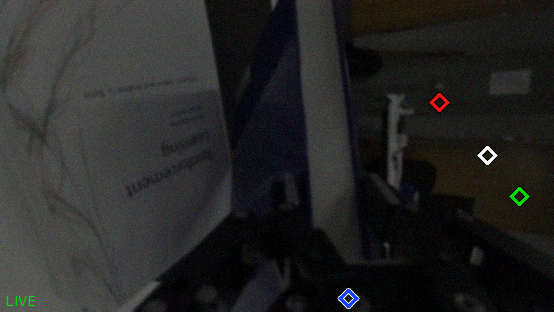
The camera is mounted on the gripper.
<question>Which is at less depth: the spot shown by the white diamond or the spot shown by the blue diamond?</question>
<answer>Should be the spot shown by the blue diamond.</answer>
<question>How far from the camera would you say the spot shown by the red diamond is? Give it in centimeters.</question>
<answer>Around 308 centimetres.</answer>
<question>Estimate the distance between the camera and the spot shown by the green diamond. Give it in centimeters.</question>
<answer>The spot shown by the green diamond sits about 334 centimetres away.</answer>
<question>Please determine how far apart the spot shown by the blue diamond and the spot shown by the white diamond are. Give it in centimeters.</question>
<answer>Roughly 413 centimetres in a straight line.</answer>
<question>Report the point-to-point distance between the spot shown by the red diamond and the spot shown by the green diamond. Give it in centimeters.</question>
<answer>The distance is about 149 centimetres.</answer>
